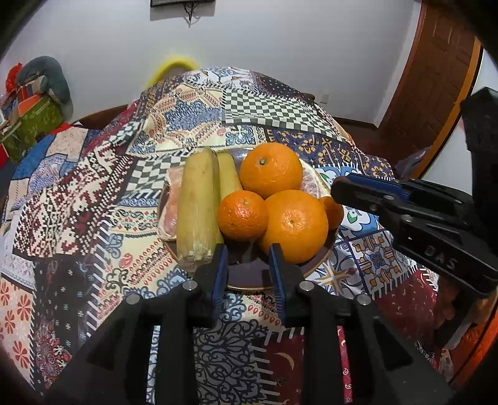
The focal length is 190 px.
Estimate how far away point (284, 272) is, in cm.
9.0
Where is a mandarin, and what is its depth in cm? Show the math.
Pixel: (243, 216)
Edges: (217, 216), (268, 216)
Span in the image = 268 - 217 = 51 px
True span: about 3.7 cm
Depth = focal length * true span / span in the image = 190 * 3.7 / 51 = 13.8 cm
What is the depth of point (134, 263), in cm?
14.9
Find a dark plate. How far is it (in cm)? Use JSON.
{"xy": [249, 286], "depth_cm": 13.7}
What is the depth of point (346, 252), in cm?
17.6
